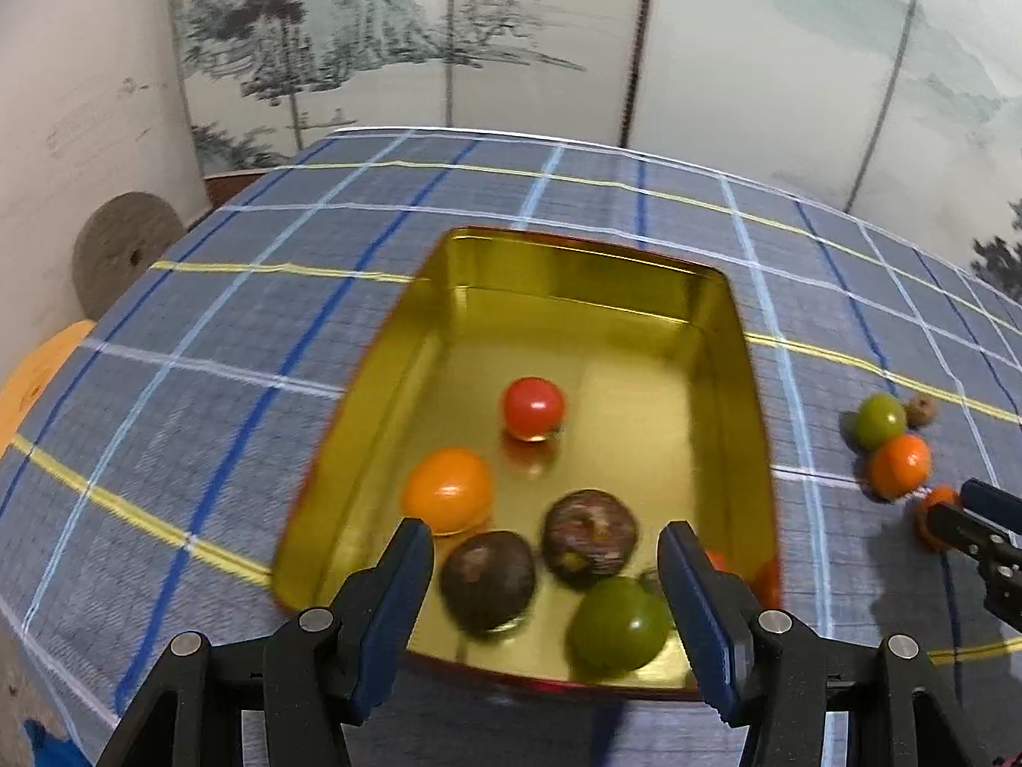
**Question:** Toward which side of the frame must the green round fruit at (x=618, y=630) be moved to get to the small orange fruit at (x=450, y=493)? Say left or right.
**Answer:** left

**Question:** Would you say the small orange fruit at (x=450, y=493) is narrower than 2 cm?
**Answer:** no

**Question:** Is the small red tomato-like fruit at (x=534, y=407) too wide to be grasped by fingers that can open only to 1 cm?
**Answer:** yes

**Question:** If the robot picked up the small red tomato-like fruit at (x=534, y=407) and carried it to the green round fruit at (x=618, y=630), would that object end up farther from the camera or closer to it than where it started?
**Answer:** closer

